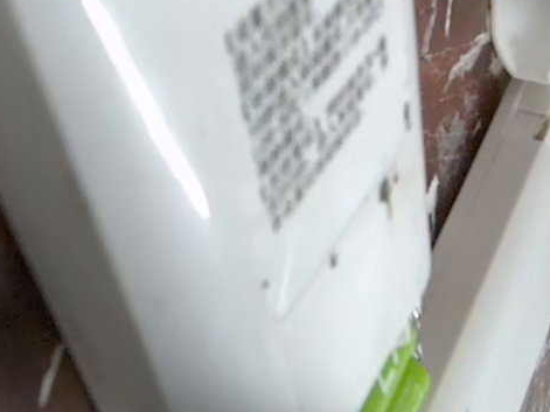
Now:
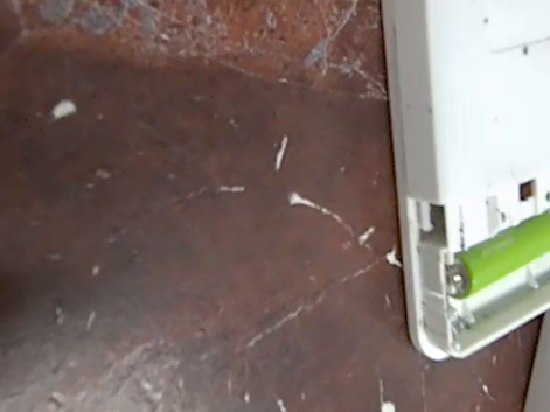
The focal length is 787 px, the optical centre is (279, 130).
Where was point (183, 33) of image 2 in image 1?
out of view
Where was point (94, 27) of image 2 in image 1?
out of view
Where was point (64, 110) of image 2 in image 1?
out of view
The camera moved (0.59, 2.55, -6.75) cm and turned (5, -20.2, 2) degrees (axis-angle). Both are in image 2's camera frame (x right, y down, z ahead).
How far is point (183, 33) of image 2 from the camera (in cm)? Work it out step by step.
In image 1: out of view, so can't triangulate
Estimated depth: about 13.1 cm
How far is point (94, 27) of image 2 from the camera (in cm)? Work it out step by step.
In image 1: out of view, so can't triangulate
Estimated depth: about 12.1 cm
